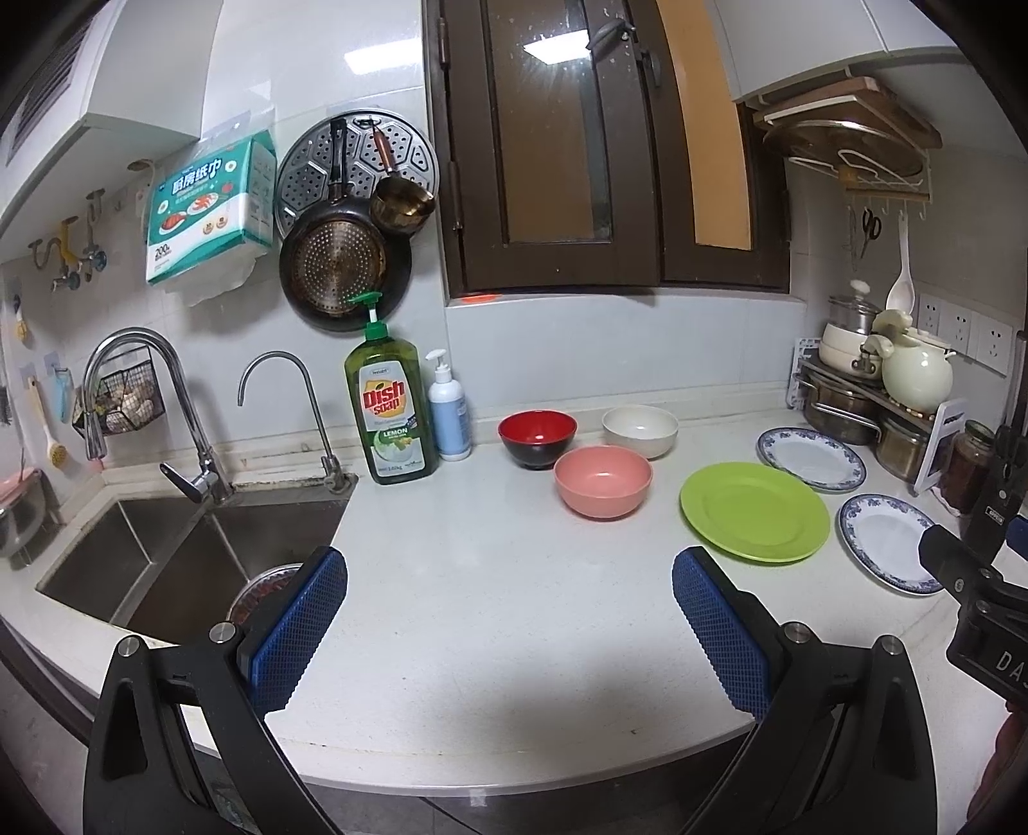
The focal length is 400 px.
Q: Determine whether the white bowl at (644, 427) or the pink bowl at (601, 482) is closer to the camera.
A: The pink bowl, by the look of it.
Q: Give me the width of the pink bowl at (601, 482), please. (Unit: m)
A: 0.126 metres or so.
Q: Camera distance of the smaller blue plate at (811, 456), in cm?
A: 55.8 centimetres, roughly.
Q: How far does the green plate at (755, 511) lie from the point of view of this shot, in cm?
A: Looks like 45.5 centimetres.
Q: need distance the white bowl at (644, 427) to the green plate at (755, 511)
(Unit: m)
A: My estimate is 0.260 metres.
